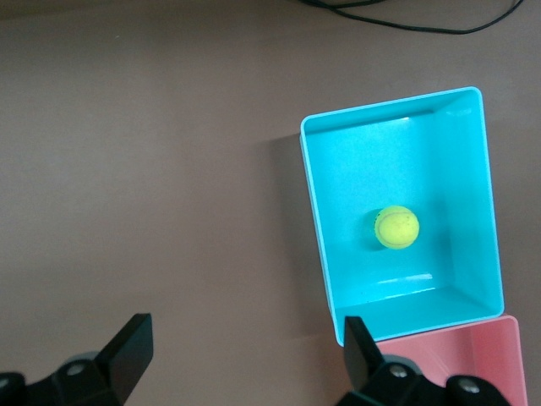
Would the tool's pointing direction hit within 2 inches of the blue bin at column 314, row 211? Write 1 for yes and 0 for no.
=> 0
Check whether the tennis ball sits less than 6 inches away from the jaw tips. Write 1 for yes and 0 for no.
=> 0
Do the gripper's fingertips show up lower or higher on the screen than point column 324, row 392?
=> Higher.
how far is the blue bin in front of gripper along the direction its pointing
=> 11.4 inches.
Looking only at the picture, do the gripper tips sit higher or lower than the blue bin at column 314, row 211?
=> Lower.
